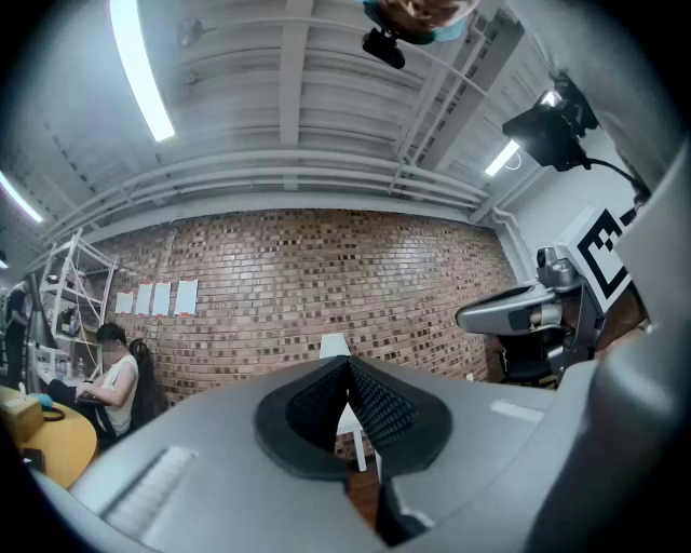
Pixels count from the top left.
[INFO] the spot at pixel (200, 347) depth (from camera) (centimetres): 92
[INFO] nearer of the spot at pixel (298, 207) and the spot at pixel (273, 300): spot at pixel (273, 300)
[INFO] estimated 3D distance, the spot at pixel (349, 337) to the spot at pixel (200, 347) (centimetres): 115
